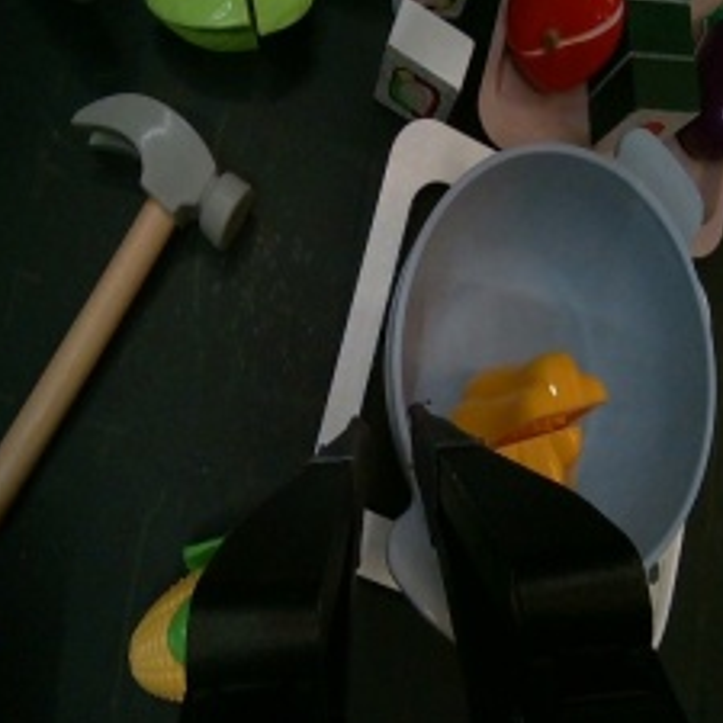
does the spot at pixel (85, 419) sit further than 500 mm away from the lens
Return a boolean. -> false
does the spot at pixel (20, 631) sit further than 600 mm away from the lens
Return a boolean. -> false
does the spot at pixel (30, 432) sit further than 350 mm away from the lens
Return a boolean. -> false
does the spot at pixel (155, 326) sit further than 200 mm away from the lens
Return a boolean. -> true
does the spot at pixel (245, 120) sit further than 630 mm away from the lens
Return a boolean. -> false
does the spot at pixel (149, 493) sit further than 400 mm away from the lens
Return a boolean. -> false
